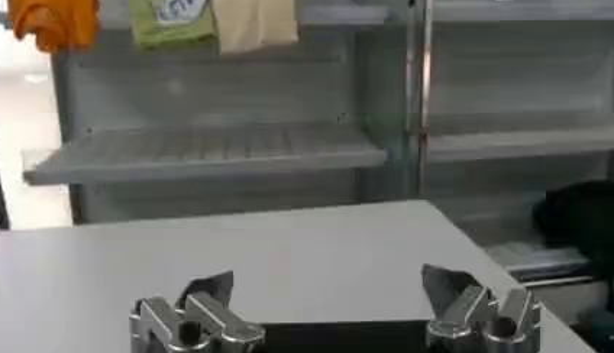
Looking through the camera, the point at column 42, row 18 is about 107 centimeters away.
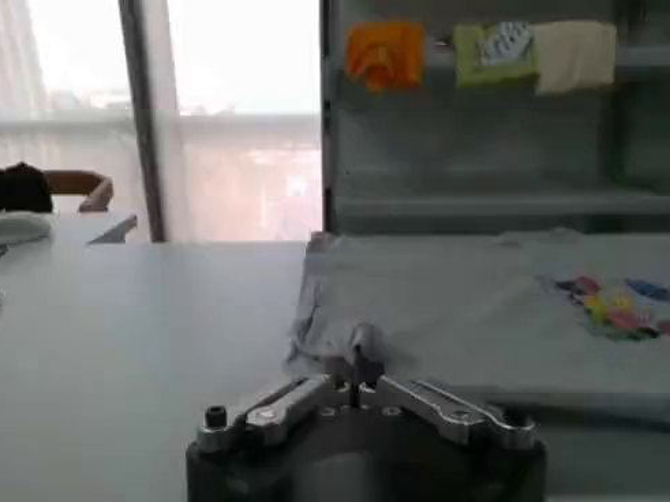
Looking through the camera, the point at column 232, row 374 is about 33 centimeters away.
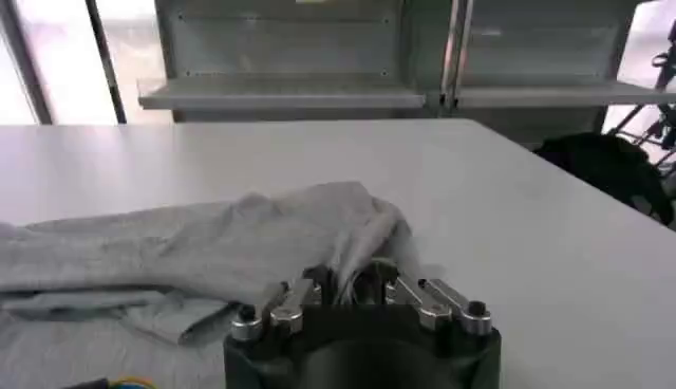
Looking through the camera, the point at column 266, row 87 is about 122 centimeters away.
